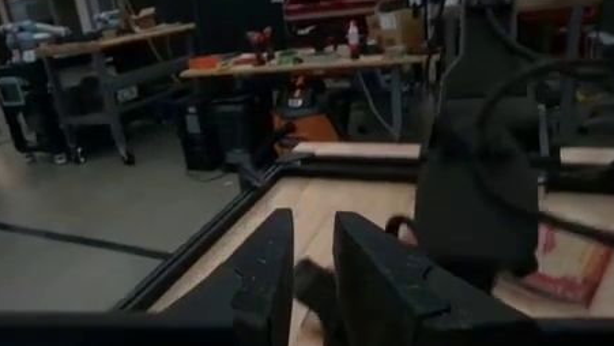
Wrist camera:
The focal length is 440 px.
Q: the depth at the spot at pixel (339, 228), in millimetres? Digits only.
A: 97
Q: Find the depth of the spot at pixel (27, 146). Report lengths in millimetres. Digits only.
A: 3989
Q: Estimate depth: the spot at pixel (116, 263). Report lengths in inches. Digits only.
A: 89.8
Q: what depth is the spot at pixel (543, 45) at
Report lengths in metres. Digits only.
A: 2.757
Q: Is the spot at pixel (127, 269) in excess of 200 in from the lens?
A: No.
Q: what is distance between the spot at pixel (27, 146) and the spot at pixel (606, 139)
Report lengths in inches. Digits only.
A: 183.5
